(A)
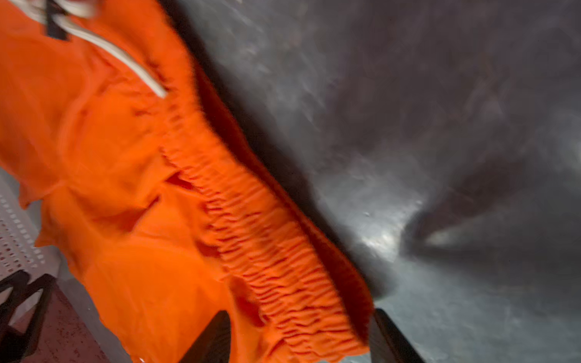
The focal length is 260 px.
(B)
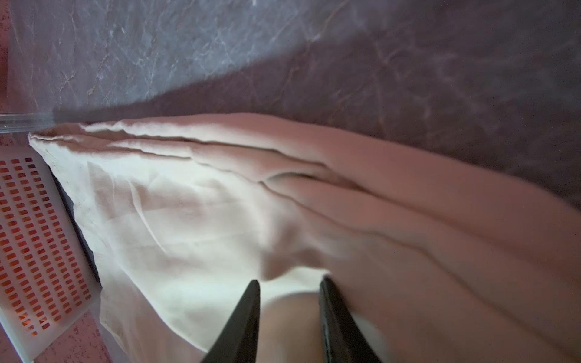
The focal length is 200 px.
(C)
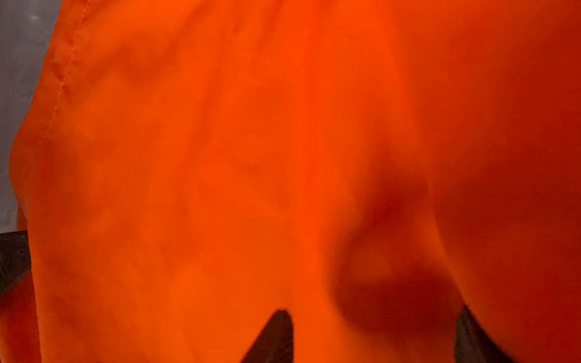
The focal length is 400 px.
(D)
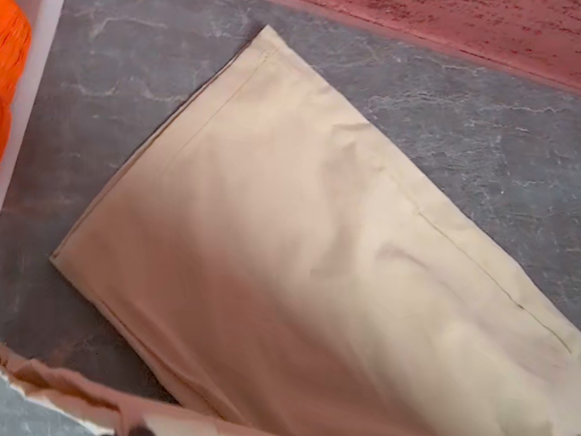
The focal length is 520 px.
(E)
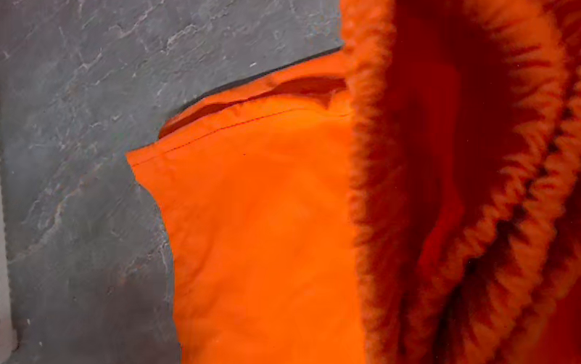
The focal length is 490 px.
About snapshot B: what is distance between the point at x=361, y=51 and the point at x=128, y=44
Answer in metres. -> Approximately 0.152m
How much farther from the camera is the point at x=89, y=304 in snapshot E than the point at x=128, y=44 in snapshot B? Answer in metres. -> 0.410m
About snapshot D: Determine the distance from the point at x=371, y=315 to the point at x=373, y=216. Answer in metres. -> Approximately 0.085m
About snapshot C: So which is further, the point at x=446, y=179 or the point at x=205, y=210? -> The point at x=205, y=210
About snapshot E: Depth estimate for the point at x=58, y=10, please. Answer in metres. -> Approximately 0.580m
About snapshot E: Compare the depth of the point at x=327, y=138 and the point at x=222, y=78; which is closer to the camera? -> The point at x=327, y=138
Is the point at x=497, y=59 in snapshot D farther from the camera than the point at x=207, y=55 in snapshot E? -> Yes
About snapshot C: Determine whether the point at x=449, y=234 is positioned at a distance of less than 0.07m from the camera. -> No
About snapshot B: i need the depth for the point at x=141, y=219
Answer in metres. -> Approximately 0.144m
